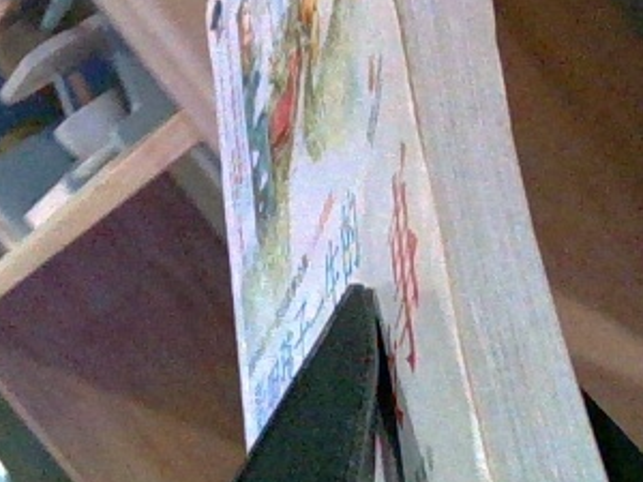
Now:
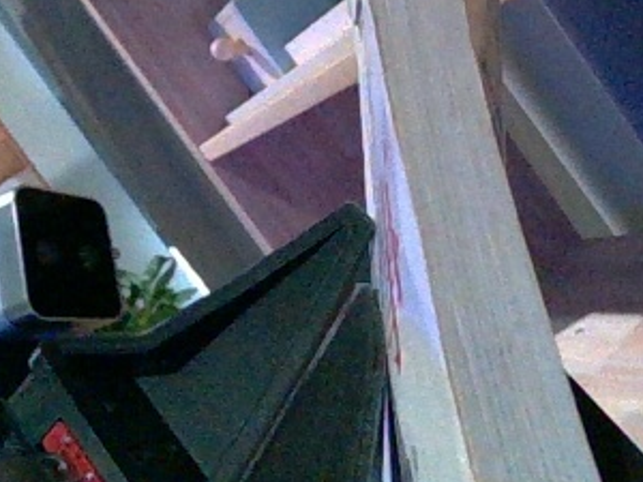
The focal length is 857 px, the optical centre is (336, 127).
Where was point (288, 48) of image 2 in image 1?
[28, 214]
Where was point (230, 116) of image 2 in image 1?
out of view
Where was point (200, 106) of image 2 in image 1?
out of view
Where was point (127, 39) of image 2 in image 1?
out of view
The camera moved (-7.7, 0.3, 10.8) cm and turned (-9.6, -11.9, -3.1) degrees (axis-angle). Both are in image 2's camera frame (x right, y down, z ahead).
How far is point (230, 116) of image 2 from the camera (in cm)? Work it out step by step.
Same point in image 1: out of view, so can't triangulate
Depth by eye ~ 78.5 cm
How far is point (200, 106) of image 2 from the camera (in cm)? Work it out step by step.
Same point in image 1: out of view, so can't triangulate
Depth by eye ~ 80.4 cm
